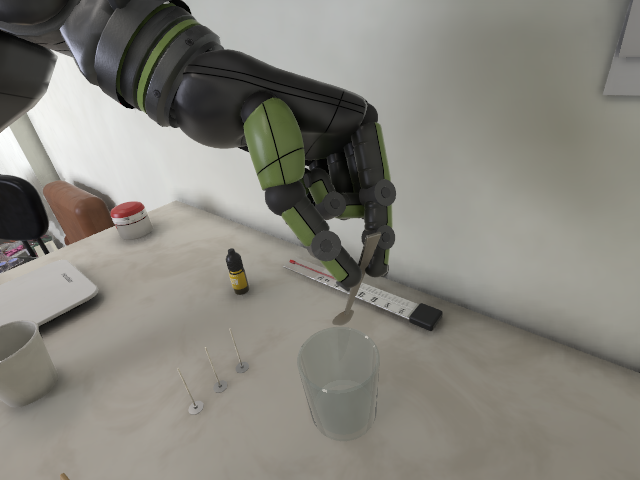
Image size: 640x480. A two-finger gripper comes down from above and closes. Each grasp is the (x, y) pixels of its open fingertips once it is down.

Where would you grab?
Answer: [[223, 272], [248, 267]]

